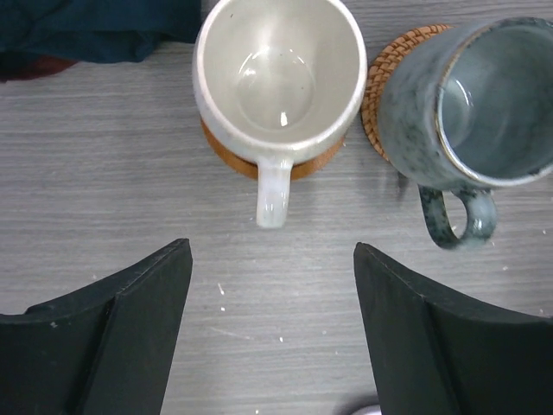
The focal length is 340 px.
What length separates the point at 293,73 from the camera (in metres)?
0.23

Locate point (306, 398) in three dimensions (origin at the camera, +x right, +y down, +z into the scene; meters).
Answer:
(0.026, 0.166, 0.296)

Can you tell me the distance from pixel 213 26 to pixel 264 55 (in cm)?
7.0

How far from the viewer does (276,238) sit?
0.879 feet

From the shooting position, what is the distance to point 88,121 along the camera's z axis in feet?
0.81

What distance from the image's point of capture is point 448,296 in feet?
0.28

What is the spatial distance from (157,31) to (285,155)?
12.1 centimetres

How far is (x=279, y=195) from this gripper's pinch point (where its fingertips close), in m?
0.03

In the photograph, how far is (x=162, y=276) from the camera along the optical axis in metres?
0.11

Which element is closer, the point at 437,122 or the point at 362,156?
the point at 437,122

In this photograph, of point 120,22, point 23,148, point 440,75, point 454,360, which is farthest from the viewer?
point 23,148

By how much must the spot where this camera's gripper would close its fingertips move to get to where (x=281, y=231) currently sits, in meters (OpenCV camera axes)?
(0.006, 0.001, 0.117)

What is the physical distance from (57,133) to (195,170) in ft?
0.34

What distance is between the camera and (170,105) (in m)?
0.25

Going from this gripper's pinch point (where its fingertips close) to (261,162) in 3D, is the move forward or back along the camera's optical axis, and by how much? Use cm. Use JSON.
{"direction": "forward", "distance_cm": 2.2}

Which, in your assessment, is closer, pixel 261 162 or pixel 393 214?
pixel 261 162

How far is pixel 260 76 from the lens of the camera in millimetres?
234

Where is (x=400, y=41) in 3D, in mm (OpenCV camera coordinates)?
(88, -119, 240)

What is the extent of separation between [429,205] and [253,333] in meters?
0.17

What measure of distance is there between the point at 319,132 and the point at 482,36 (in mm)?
88

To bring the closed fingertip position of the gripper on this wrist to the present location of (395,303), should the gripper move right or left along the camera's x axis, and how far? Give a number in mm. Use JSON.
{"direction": "right", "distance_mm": 37}

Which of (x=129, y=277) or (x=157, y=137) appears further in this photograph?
(x=157, y=137)

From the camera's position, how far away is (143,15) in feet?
0.64

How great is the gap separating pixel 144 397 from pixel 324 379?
231mm

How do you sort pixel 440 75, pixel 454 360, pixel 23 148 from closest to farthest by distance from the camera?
1. pixel 454 360
2. pixel 440 75
3. pixel 23 148

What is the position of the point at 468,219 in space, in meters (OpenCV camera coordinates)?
(0.107, 0.006, 0.187)

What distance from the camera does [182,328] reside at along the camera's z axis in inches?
10.96
